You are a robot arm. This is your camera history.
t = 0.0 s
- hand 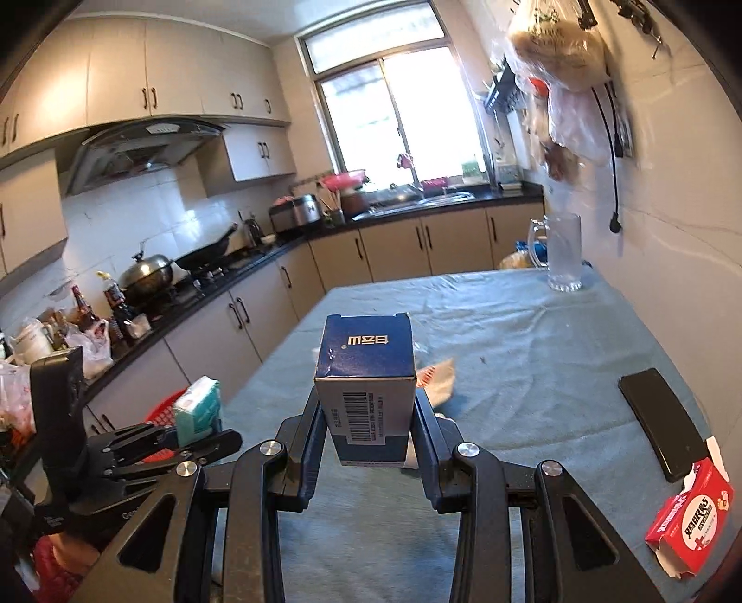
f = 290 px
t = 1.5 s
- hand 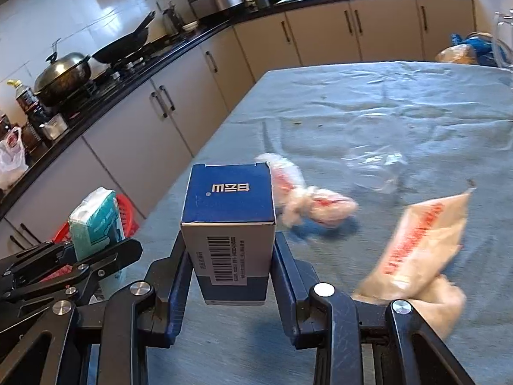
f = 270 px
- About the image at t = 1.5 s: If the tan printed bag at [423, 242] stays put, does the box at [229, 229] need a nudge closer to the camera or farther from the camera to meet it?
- Farther.
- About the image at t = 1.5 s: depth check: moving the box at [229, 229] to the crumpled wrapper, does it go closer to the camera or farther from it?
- Farther.
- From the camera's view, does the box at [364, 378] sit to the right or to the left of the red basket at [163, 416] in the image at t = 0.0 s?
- Right.
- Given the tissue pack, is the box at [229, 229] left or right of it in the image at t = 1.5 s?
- Right.
